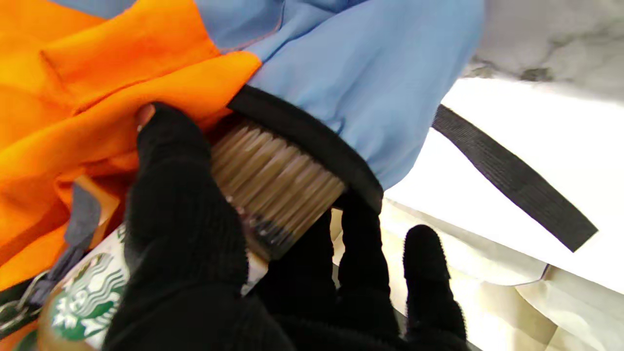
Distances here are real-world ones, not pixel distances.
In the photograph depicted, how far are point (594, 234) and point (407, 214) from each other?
0.410m

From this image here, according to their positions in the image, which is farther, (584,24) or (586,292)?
(586,292)

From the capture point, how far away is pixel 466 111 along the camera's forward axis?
180 mm

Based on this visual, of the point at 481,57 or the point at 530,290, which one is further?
the point at 530,290

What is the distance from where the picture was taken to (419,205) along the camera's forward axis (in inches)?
15.23

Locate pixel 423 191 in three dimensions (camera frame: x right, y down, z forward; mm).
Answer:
(148, 6, 336)

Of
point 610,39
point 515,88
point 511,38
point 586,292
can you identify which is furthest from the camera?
point 586,292

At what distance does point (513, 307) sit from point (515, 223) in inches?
12.45

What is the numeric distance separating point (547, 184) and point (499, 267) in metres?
0.391

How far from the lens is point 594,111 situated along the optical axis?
13.0cm

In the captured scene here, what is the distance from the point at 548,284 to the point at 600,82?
1.655ft

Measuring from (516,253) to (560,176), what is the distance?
16.14 inches

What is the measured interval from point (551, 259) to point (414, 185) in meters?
0.166

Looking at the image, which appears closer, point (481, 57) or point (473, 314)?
point (481, 57)

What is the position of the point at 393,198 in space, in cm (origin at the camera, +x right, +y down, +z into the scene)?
(13.9, 1.9, 42.5)

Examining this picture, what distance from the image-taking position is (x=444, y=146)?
0.230m

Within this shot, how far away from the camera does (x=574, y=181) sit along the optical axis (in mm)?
177

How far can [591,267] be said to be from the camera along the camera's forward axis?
0.849 ft

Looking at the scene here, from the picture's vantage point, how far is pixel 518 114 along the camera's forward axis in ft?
0.517

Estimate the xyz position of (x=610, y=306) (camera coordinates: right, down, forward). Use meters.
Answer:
(0.492, 0.193, 0.418)

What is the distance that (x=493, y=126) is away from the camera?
0.179 metres

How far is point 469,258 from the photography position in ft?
1.735

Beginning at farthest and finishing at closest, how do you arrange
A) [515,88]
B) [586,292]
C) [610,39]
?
[586,292], [515,88], [610,39]
